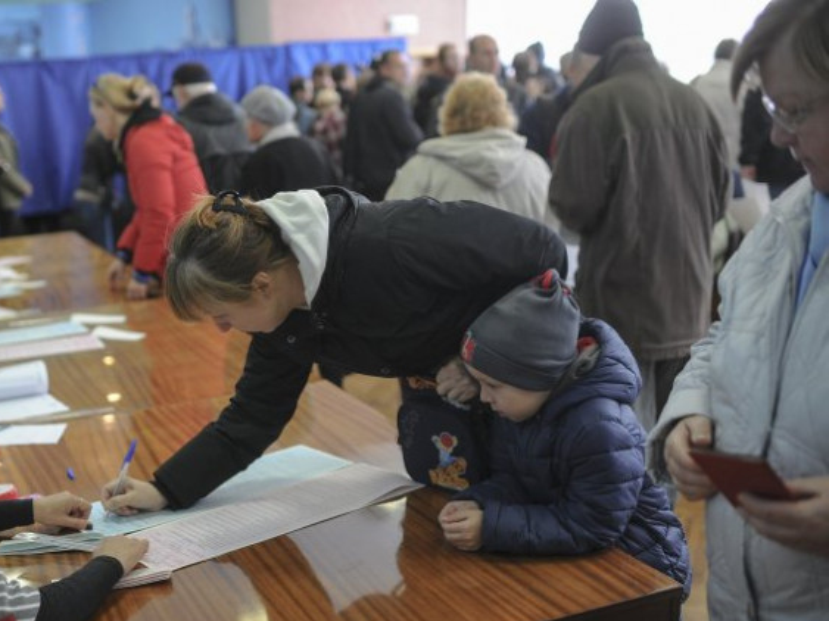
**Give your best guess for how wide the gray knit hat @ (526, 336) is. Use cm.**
18.9 cm

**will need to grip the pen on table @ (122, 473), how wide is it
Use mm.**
That'd be about 12 mm.

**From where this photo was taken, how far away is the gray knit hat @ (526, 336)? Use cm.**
Around 244.5 cm.

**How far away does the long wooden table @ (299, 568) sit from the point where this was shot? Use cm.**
The long wooden table @ (299, 568) sits about 250.9 cm away.

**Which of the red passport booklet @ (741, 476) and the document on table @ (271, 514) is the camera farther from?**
The document on table, I'd say.

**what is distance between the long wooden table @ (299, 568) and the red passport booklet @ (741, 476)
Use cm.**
Roughly 76.8 cm in a straight line.

